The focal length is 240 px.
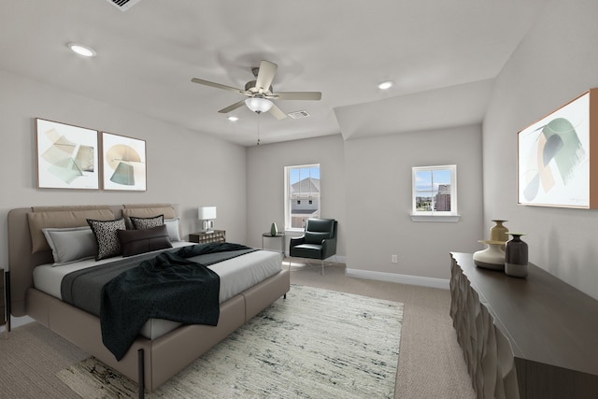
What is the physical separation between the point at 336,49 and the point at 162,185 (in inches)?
136

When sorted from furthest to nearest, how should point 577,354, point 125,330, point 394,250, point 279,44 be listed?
point 394,250 → point 279,44 → point 125,330 → point 577,354

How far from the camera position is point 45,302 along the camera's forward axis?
2.28m

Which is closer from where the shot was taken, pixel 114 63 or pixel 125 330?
pixel 125 330

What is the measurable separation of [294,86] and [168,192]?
2.85 m

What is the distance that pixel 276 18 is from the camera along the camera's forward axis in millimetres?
1822

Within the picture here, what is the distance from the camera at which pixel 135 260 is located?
264 cm

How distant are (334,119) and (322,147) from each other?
117 cm

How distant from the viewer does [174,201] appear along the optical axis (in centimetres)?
430

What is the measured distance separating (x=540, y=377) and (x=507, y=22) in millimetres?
2348

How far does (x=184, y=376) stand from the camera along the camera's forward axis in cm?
186

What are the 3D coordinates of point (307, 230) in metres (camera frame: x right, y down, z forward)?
(0.18, 0.64, 5.05)

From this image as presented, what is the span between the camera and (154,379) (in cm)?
157

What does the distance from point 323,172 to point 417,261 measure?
247 cm

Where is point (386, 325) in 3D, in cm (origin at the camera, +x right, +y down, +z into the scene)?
(93, 135, 260)

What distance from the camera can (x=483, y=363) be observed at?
1.35 meters

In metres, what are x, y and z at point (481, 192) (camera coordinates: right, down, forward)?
(2.64, -0.09, 3.51)

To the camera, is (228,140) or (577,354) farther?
(228,140)

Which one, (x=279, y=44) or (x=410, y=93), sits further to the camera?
(x=410, y=93)

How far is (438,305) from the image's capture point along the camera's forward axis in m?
3.07

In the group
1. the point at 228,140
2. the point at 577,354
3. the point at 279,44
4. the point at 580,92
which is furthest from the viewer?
the point at 228,140

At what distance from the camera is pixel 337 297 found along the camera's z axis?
3.32 m

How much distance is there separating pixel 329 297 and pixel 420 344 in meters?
1.28
